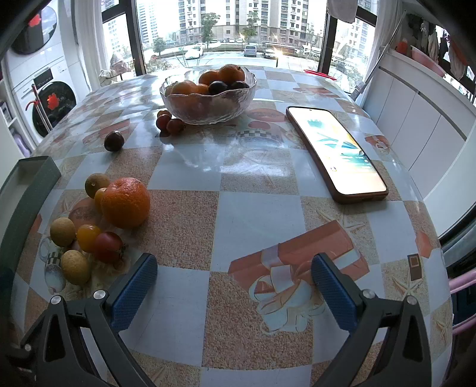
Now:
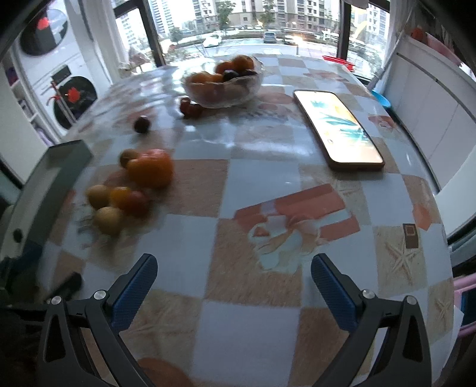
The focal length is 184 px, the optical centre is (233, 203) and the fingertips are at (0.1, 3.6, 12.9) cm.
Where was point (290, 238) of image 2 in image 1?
[298, 292]
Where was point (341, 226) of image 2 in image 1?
[351, 270]
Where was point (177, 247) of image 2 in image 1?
[162, 307]
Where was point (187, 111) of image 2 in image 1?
[167, 127]
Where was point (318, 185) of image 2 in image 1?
[324, 223]
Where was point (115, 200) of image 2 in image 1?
[83, 241]
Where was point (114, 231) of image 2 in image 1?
[83, 280]
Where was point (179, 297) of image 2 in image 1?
[172, 364]
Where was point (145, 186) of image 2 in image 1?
[116, 226]
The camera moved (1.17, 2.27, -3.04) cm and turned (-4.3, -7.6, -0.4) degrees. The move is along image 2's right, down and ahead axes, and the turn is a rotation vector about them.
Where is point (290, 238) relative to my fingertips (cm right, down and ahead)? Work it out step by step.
Same point in image 1: (298, 292)
Lens distortion: too large to triangulate
Depth ≈ 12.8 cm
Right of the camera ≈ 4.2 cm
Down from the camera ≈ 2.6 cm
From the fingertips = (right, down, depth) - fingertips = (4.2, 2.6, 12.8) - (0.1, 3.6, 12.9) = (4.1, -1.0, -0.1) cm
Between the fingers? maybe
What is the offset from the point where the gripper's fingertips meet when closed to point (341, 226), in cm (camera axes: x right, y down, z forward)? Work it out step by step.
Same point in image 1: (351, 270)
Lens distortion: too large to triangulate
Depth ≈ 12.7 cm
Right of the camera ≈ 8.6 cm
Down from the camera ≈ 1.9 cm
From the fingertips = (right, down, depth) - fingertips = (8.6, 1.9, 12.7) - (0.1, 3.6, 12.9) = (8.5, -1.7, -0.2) cm
Between the fingers? no
